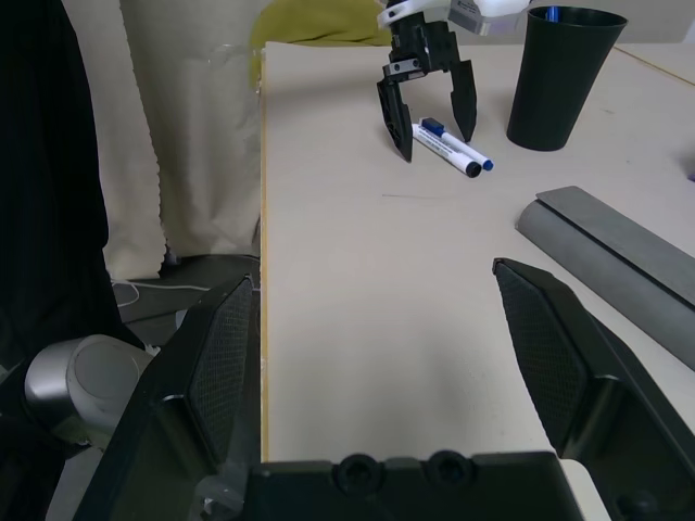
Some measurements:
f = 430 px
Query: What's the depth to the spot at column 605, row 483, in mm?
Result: 83 mm
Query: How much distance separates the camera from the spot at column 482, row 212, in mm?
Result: 333 mm
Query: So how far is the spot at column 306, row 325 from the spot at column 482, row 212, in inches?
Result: 6.8 in
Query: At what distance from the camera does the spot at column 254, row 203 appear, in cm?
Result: 126.2 cm
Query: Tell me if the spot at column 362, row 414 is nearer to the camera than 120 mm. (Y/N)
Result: N
